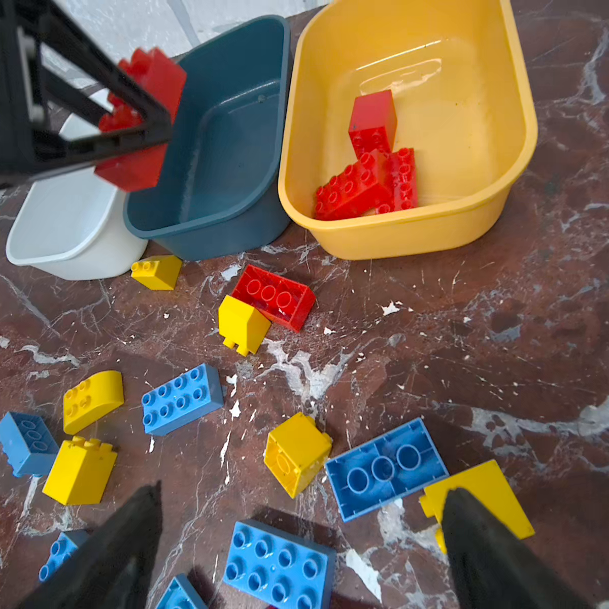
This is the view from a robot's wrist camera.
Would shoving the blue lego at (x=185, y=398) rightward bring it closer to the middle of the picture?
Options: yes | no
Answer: yes
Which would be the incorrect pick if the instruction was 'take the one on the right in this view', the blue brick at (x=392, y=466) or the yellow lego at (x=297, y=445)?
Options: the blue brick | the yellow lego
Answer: the yellow lego
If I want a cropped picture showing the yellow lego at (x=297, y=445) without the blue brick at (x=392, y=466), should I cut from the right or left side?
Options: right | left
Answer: right
